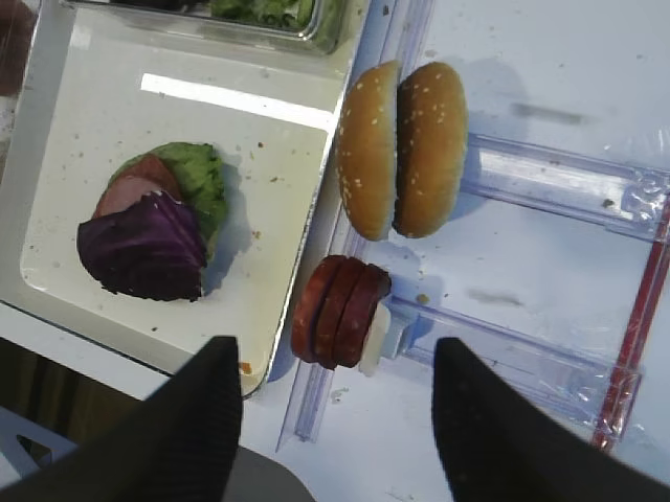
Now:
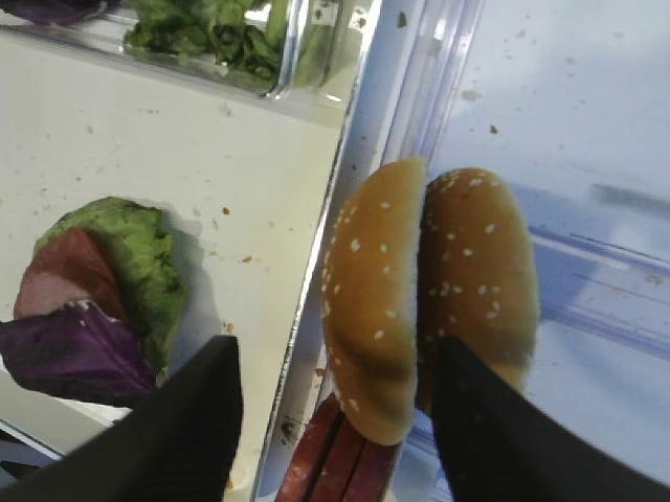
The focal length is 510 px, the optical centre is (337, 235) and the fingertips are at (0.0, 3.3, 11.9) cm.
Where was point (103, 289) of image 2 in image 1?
[170, 187]
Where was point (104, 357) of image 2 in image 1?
[169, 231]
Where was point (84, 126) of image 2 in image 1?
[159, 92]
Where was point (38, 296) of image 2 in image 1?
[119, 196]
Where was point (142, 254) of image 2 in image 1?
[198, 172]
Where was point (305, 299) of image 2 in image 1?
[320, 185]
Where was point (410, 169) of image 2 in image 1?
[392, 62]
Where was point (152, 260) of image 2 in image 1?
[205, 175]
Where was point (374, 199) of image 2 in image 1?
[371, 78]
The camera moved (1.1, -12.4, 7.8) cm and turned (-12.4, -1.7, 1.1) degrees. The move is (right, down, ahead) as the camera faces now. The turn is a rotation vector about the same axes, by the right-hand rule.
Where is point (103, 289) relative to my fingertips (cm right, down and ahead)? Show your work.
In image 1: (170, 187)
Lens distortion: small
Without the rotation = (170, 187) rotated by (12.4, 1.7, -1.1) degrees = (178, 76)
Parallax in y = 76 - 289 = -213 px
Pixels from centre = 76 - 235 = -159 px
Depth = (focal length × move down - pixels from centre × move ahead) / parallax = (510 × (-12.4) - (-159) × 7.8) / (-213) = (-6324 - (-1240.2)) / (-213) = -5083.8 / (-213) = 23.9 cm
Right of the camera = (x - centre x) × depth / focal length = (103 - 337) × 23.9 / 510 = -11.0 cm
Down from the camera = (y - centre y) × depth / focal length = (289 - 235) × 23.9 / 510 = 2.5 cm
Offset = (right, down, depth) - fingertips = (-11.0, 2.5, 23.9) - (0.0, 3.3, 11.9) = (-11.0, -0.8, 12.0) cm
If I closed now, would that point be between the fingertips? no
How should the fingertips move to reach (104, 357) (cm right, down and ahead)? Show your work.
In image 1: (169, 231)
Lens distortion: small
Without the rotation = (169, 231) rotated by (12.4, 1.7, -1.1) degrees = (181, 122)
Parallax in y = 122 - 357 = -235 px
Pixels from centre = 122 - 235 = -113 px
Depth = (focal length × move down - pixels from centre × move ahead) / parallax = (510 × (-12.4) - (-113) × 7.8) / (-235) = (-6324 - (-881.4)) / (-235) = -5442.6 / (-235) = 23.2 cm
Right of the camera = (x - centre x) × depth / focal length = (104 - 337) × 23.2 / 510 = -10.6 cm
Down from the camera = (y - centre y) × depth / focal length = (357 - 235) × 23.2 / 510 = 5.5 cm
Offset = (right, down, depth) - fingertips = (-10.6, 5.5, 23.2) - (0.0, 3.3, 11.9) = (-10.6, 2.2, 11.3) cm
If I closed now, would that point be between the fingertips? no
